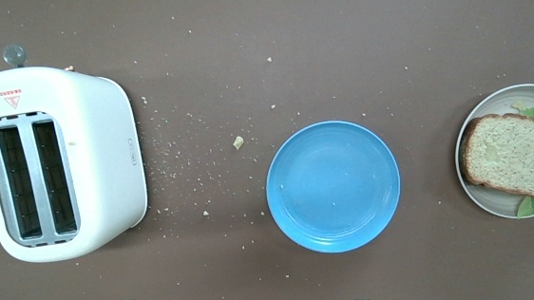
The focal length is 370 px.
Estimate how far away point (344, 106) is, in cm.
55.5
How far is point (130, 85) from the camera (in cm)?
55.3
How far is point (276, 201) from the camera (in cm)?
55.7
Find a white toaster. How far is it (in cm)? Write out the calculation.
Position in the image: (54, 139)
Edge pixels: (39, 68), (79, 255)
Size in pixels = √((79 − 39)² + (255 − 68)²) = 191 px
Actual size ≈ 21.2 cm
Depth = focal length × actual size ÷ size in pixels = 370 × 21.2 ÷ 191 = 41.1 cm
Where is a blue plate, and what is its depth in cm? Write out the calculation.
Position in the image: (333, 178)
Edge pixels: (266, 187), (399, 187)
Size in pixels = 399 − 266 = 133 px
Actual size ≈ 19.9 cm
Depth = focal length × actual size ÷ size in pixels = 370 × 19.9 ÷ 133 = 55.4 cm
